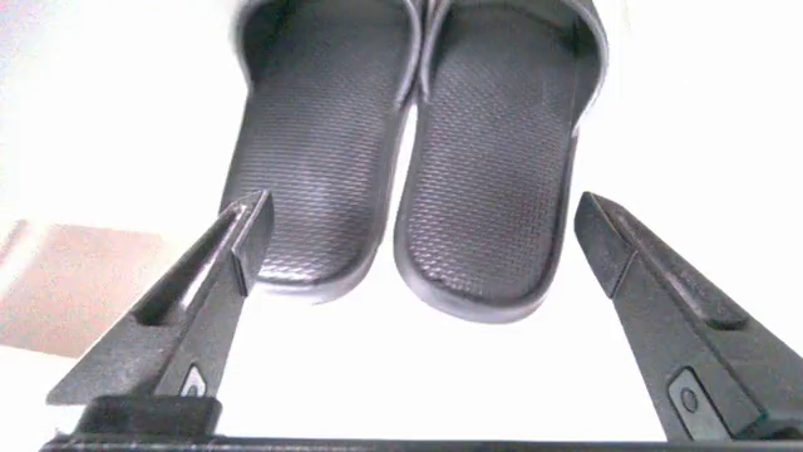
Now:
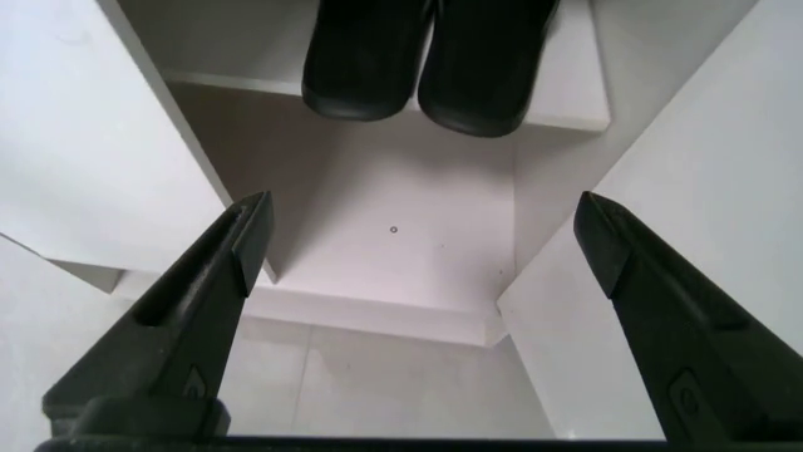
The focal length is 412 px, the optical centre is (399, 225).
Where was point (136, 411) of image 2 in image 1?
on the gripper
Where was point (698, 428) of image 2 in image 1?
on the gripper
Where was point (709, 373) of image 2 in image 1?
on the gripper
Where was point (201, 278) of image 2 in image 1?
on the gripper
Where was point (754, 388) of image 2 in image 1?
on the gripper
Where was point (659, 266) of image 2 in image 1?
on the gripper
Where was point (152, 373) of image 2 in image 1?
on the gripper
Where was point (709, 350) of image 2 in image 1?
on the gripper
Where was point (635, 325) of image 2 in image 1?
on the gripper
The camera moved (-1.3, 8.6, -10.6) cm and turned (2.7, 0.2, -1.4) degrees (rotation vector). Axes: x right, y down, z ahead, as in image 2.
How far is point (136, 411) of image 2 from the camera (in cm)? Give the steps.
In image 1: it moves with the camera, so can't triangulate
Depth ≈ 5.8 cm
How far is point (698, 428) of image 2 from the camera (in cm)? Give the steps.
In image 1: it moves with the camera, so can't triangulate
Depth ≈ 7.7 cm
